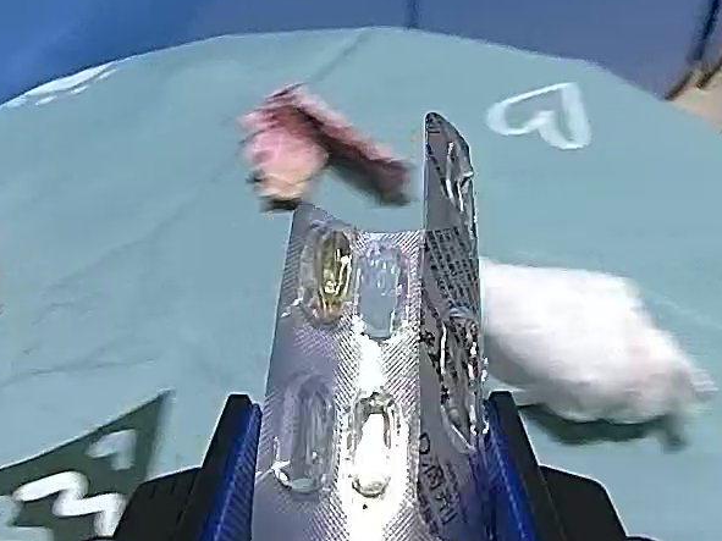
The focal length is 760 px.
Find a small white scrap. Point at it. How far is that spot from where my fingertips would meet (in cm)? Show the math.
Where the fingertips would meet: at (366, 441), depth ≈ 13.1 cm
Small white scrap: at (571, 336), depth ≈ 21.1 cm
Ahead = object depth - fingertip depth = 21.1 - 13.1 = 8.0 cm
Right of the fingertips ≈ 5.9 cm
Down from the fingertips ≈ -0.8 cm
Distance = √(ahead² + right² + down²) = √(8.0² + 5.9² + (-0.8)²) = 10.0 cm
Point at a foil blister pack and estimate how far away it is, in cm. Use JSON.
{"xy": [374, 408], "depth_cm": 12.3}
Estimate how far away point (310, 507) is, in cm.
11.8
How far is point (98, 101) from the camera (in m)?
0.35
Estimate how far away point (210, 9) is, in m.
0.44
